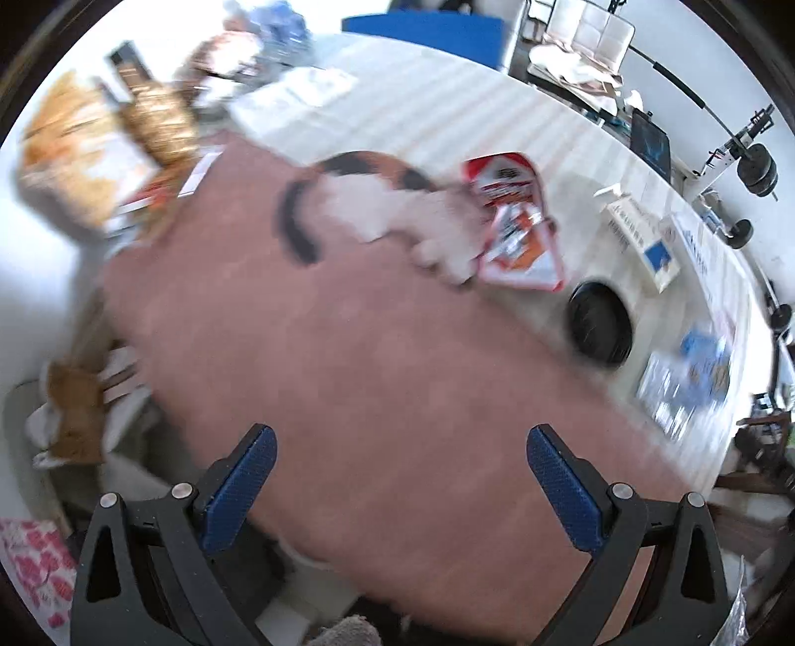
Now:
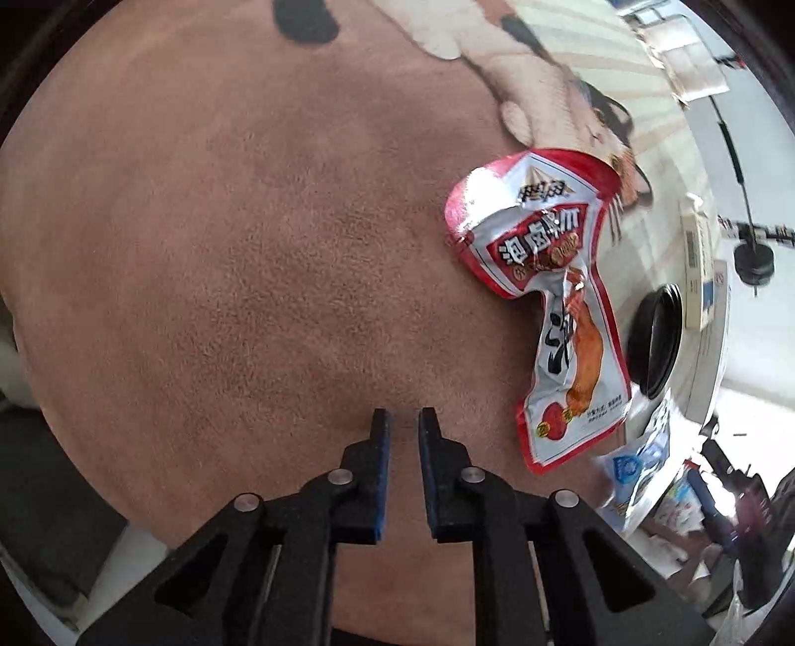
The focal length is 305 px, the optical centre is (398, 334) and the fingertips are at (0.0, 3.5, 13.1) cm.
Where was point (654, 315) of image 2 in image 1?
[587, 309]
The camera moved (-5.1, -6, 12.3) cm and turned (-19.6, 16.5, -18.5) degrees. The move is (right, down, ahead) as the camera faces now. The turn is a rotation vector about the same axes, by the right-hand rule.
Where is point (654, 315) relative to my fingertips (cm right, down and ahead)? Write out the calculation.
In image 1: (587, 309)
Lens distortion: too large to triangulate
Depth by eye ≈ 16.1 cm
Right of the camera ≈ 18.4 cm
Down from the camera ≈ -1.4 cm
Offset = (right, down, depth) - fingertips = (18.4, -1.4, 16.1) - (0.0, 3.5, 13.1) = (18.4, -4.9, 3.0) cm
Between the fingers? no
